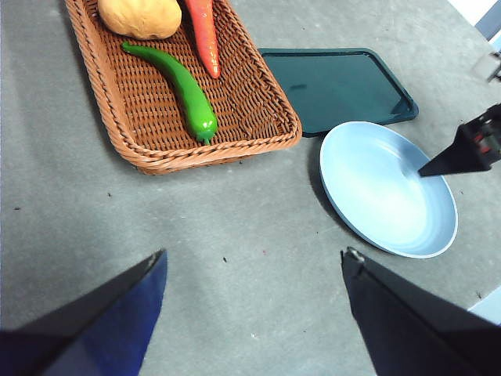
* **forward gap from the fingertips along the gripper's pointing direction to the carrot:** 36 centimetres
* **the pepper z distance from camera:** 38 centimetres
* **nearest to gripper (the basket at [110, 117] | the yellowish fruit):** The basket
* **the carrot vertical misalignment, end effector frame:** Up: 9 centimetres
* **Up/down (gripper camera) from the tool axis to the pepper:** Up
